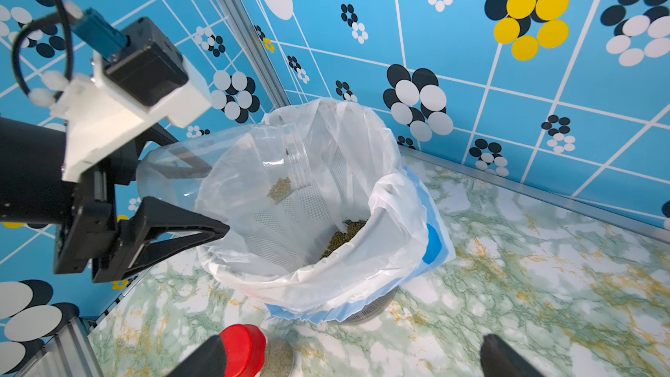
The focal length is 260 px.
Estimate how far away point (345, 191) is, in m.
0.457
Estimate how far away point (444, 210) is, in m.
0.525
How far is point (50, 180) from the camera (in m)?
0.164
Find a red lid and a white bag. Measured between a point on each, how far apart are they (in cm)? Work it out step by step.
Red lid: at (243, 339), depth ~ 35.0 cm
White bag: at (296, 231), depth ~ 46.0 cm
Difference in the image plane ~ 13.2 cm
Depth difference = 46.0 - 35.0 = 11.0 cm
Total distance = sqrt(difference in the image plane**2 + depth difference**2) = sqrt(13.2**2 + 11.0**2) = 17.2 cm
